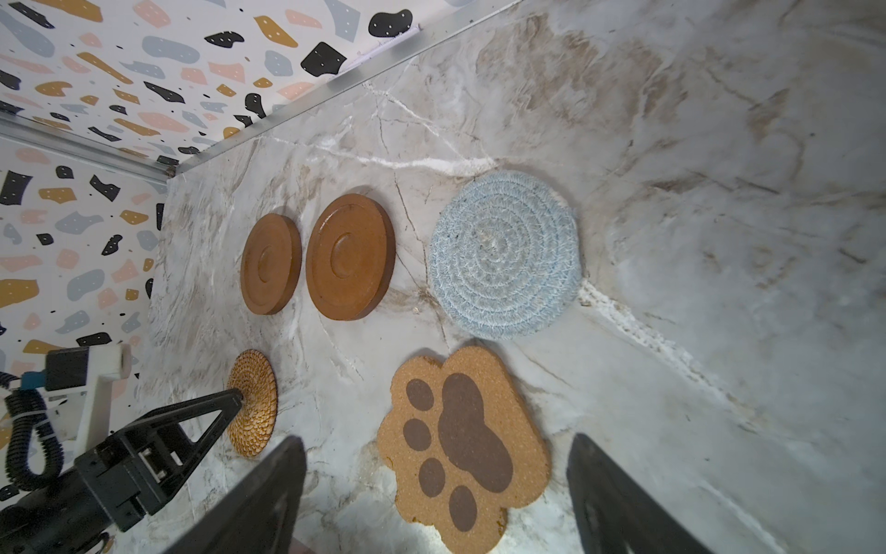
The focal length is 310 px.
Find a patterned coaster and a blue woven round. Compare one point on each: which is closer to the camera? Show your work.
Patterned coaster: at (250, 430), depth ≈ 33.7 cm
Blue woven round: at (503, 262), depth ≈ 20.1 cm
Depths: 20.1 < 33.7
Closer: blue woven round
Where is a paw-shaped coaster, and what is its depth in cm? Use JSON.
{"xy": [463, 448], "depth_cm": 20.1}
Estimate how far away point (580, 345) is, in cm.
17.6
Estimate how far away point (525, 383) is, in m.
0.19
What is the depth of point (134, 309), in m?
0.62
